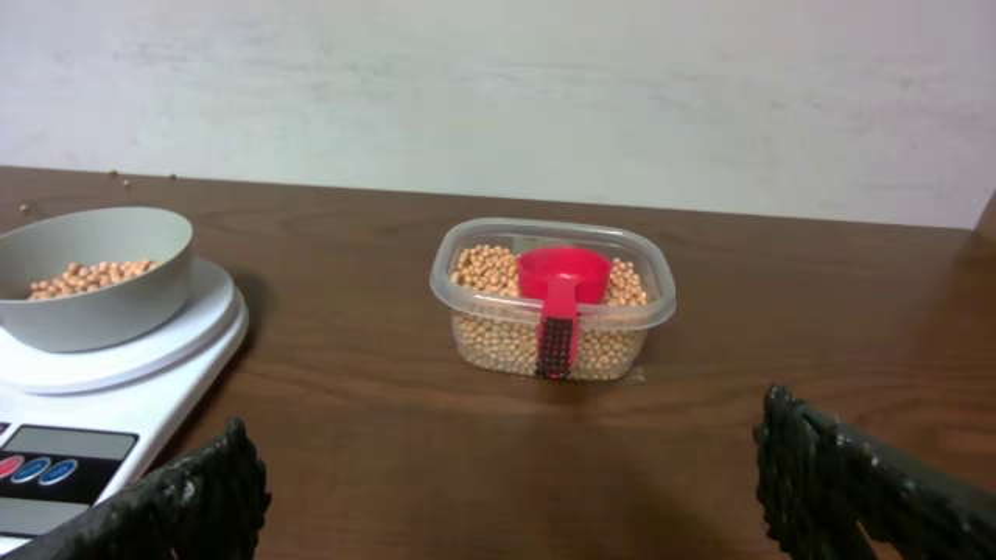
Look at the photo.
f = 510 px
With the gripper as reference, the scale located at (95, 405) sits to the left.
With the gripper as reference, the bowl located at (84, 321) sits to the left.
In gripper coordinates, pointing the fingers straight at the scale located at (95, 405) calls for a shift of 0.226 m to the left and 0.112 m down.
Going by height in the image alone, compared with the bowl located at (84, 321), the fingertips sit lower.
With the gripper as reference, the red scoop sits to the right.
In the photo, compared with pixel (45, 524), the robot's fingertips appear higher.
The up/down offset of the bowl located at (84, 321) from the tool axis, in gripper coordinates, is 0.066 m down.
